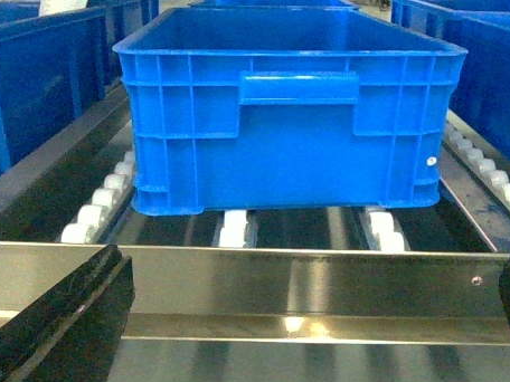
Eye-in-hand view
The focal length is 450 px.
Figure out the distance from the fingertips to the crate at column 255, row 103. (Unit: centimetres) Round it. Tell me briefly.
=> About 29 centimeters straight-line.
